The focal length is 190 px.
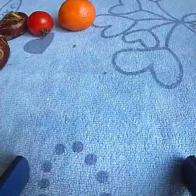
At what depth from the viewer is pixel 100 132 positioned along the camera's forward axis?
121 millimetres

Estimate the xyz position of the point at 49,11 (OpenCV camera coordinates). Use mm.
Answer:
(-64, -114, 226)

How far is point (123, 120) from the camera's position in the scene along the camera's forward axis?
0.412 feet

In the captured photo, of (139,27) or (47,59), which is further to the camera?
(139,27)

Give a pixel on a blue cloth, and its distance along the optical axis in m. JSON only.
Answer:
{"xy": [105, 104], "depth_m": 0.134}

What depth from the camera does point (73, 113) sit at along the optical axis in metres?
0.13

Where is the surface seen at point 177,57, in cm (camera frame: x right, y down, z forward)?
(7.2, -3.7, 15.9)

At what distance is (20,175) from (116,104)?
0.08 meters

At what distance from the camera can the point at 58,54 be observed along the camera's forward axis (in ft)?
0.56

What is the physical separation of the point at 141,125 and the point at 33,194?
0.267 feet

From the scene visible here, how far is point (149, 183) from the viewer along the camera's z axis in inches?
3.87

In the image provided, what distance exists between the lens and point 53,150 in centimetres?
11.5

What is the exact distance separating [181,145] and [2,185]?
10.6 cm

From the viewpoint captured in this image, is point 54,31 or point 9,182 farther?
point 54,31

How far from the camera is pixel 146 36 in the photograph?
0.18 metres

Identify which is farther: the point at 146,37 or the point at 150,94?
the point at 146,37

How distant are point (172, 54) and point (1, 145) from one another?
0.16 metres

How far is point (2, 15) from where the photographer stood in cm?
23.8
